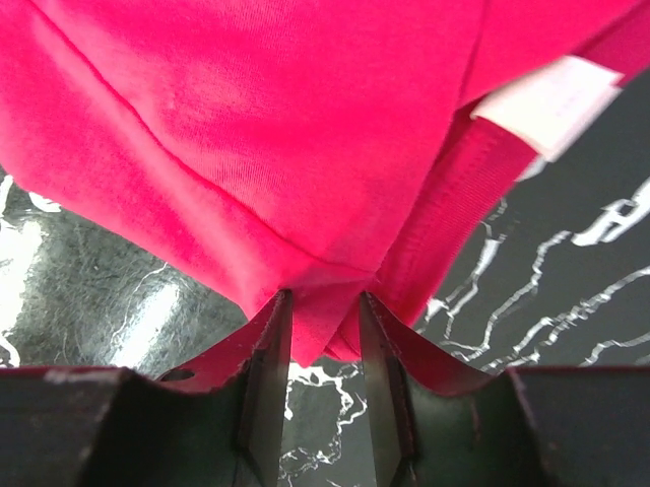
Where along the depth axis is point (4, 225), counting from the camera?
1: 21.7 inches
2: 3.3 inches
3: 11.5 inches
4: 6.1 inches
-> 4
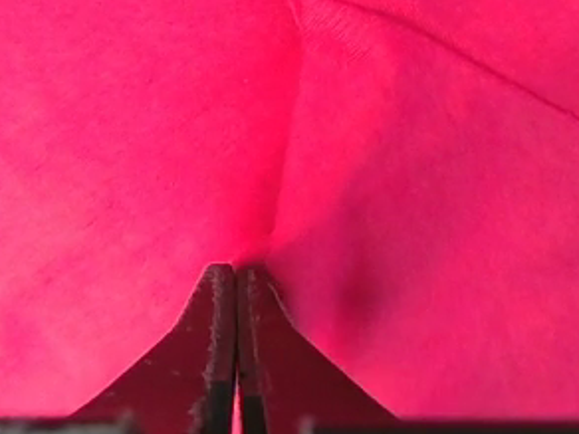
Where along the depth axis is point (282, 371), counting from the camera?
1: 0.9 inches
2: 1.8 inches
3: 3.7 inches
-> 3
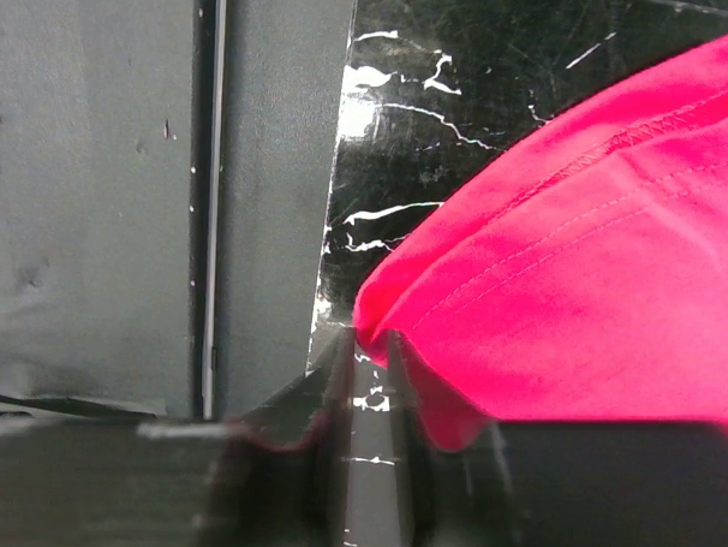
Where along the depth axis is point (188, 438), counting from the camera?
1: 0.6 inches
2: 1.3 inches
-> 2
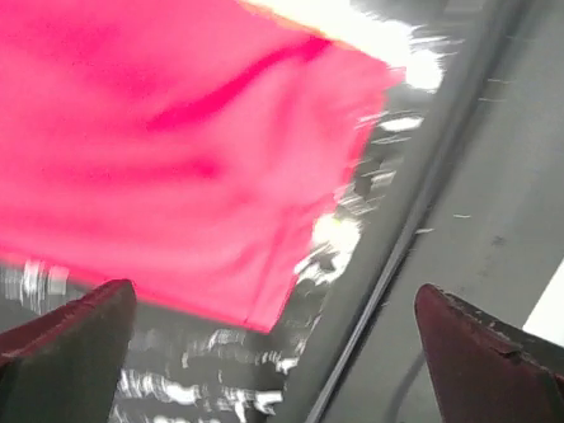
Where along the depth axis is point (238, 318), counting from the camera?
1: 21.4 inches
2: 13.9 inches
3: 32.9 inches
-> 2
